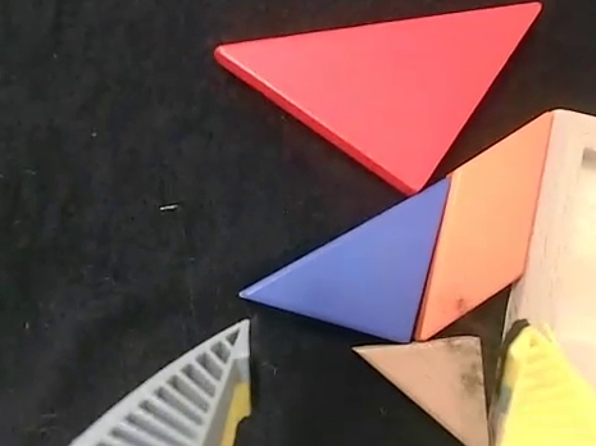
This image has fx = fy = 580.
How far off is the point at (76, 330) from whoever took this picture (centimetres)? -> approx. 15.4 centimetres
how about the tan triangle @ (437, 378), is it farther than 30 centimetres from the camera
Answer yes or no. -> no
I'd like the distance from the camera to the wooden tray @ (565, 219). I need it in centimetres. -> approx. 16.5 centimetres
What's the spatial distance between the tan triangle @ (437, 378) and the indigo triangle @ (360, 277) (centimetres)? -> approx. 3.4 centimetres
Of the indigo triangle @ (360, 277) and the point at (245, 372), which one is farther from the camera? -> the indigo triangle @ (360, 277)
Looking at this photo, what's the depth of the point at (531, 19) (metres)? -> approx. 0.170 metres
